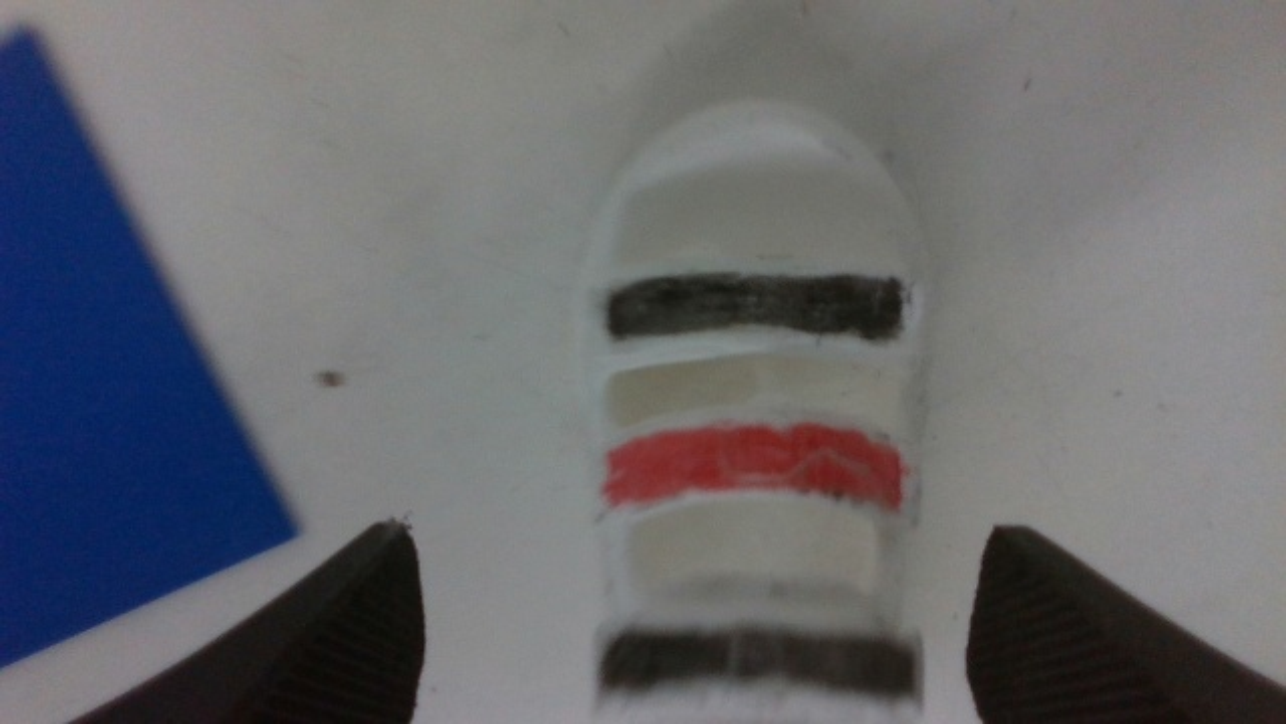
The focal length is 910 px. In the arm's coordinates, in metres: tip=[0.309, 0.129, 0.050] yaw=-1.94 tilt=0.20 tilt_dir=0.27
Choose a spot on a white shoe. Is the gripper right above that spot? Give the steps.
White shoe: at (754, 385)
Going straight down, the gripper lands at: (701, 555)
Gap right in the image ≈ 0.007 m
Gap up in the image ≈ 0.024 m
Image right, in the arm's axes = (cos(yaw), sin(yaw)) = (cos(-1.94), sin(-1.94)) = (-0.361, -0.933)
Image up, in the arm's axes = (-sin(yaw), cos(yaw)) = (0.933, -0.361)
Move = gap right · image right + gap up · image up = 0.007 · (-0.361, -0.933) + 0.024 · (0.933, -0.361) = (0.020, -0.015) m
Target = tip + move = (0.309, 0.129) + (0.020, -0.015) = (0.329, 0.114) m
Distance to move = √(0.020² + (-0.015)²) = 0.025 m
Lined up (within 0.02 m)? 0.025 ≥ 0.02, so no
